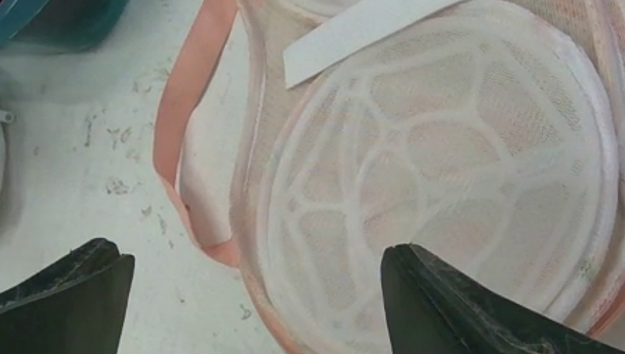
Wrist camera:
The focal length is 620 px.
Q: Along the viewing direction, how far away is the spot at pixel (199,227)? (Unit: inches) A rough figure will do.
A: 13 inches
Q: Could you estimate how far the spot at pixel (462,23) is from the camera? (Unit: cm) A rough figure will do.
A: 25 centimetres
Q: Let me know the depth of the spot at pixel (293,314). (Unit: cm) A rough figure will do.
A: 26 centimetres
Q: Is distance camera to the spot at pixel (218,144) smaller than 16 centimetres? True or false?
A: false
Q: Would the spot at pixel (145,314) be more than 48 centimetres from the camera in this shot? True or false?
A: false
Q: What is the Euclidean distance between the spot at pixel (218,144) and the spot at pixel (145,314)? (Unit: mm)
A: 104 millimetres
